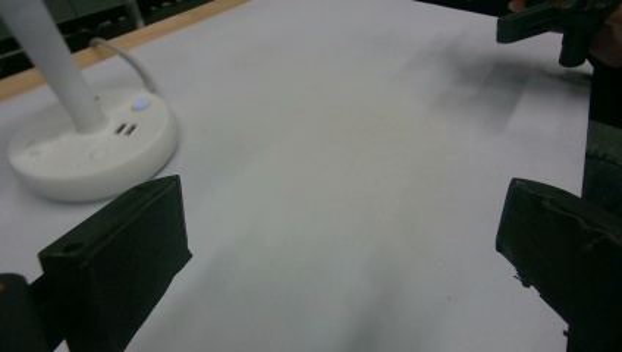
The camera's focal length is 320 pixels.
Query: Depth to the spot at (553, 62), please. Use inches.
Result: 15.6 in
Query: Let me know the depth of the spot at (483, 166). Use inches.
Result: 10.5 in
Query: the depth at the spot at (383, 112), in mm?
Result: 320 mm
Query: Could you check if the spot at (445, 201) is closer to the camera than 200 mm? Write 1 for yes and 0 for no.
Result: 0
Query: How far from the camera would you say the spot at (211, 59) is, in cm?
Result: 39.3 cm
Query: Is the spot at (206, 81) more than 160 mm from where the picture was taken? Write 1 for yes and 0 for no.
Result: 1
